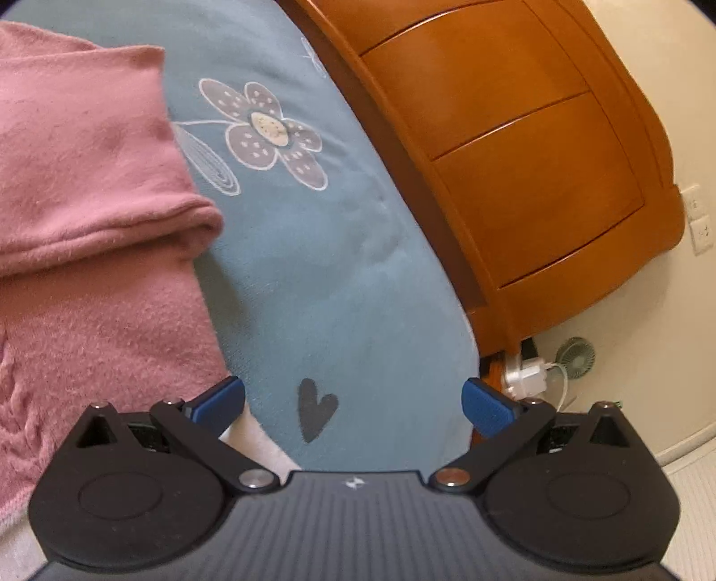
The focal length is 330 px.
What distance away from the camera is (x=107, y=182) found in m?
0.10

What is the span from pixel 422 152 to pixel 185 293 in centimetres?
51.7

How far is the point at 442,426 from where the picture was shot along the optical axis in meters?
0.30

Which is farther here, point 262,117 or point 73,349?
point 262,117

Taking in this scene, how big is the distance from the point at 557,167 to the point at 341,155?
1.291 feet

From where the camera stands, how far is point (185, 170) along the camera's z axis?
13.9 centimetres

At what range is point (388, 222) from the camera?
0.40m

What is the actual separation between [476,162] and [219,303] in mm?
518

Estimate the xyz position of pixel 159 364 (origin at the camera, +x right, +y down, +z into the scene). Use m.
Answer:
(-0.069, 0.023, 0.103)

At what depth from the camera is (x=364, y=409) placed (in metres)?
0.21

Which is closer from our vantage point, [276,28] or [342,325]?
[342,325]

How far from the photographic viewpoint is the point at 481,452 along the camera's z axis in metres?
0.07

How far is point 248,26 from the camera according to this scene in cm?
31.7

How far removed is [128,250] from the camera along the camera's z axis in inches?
4.19

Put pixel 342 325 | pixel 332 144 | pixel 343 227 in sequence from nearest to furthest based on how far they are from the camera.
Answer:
pixel 342 325 → pixel 343 227 → pixel 332 144

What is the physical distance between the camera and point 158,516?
4.3 cm

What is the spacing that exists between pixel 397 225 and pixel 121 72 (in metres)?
0.37

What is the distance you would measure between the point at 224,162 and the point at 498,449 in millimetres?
206

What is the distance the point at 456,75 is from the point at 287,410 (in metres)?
0.60

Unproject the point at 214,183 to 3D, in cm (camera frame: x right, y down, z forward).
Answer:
(-8.0, -6.7, 17.0)

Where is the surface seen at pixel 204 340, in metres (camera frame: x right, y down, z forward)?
(-0.059, 0.016, 0.121)

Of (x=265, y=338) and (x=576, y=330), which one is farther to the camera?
(x=576, y=330)

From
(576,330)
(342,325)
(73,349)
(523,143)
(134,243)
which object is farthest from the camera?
(576,330)
